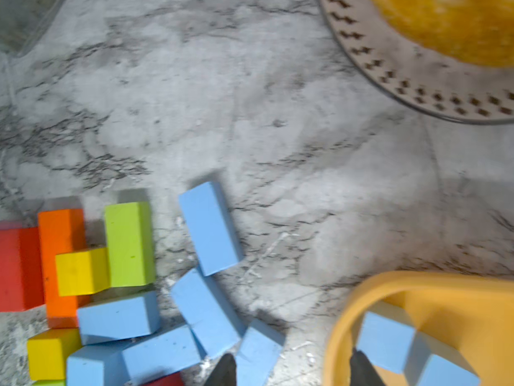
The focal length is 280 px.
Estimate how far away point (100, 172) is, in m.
0.24
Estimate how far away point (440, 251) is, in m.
0.20
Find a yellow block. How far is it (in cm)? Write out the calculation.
Location: (56, 343)
Edge pixels: (28, 356), (71, 353)
Size in pixels = sqrt((71 - 28)^2 + (356 - 353)^2) = 43 px
True size: about 3.2 cm
Distance = focal length * true size / size in pixels = 280 * 3.2 / 43 = 20.8 cm
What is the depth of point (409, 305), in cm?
19.8
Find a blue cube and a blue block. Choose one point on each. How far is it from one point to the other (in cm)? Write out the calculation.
Blue cube: at (388, 329), depth: about 17.1 cm
Blue block: at (204, 207), depth: about 20.8 cm
Offset in the image plane: about 14.2 cm
Depth offset = 20.8 - 17.1 = 3.7 cm
Total distance = sqrt(offset in the image plane^2 + depth offset^2) = sqrt(14.2^2 + 3.7^2) = 14.7 cm
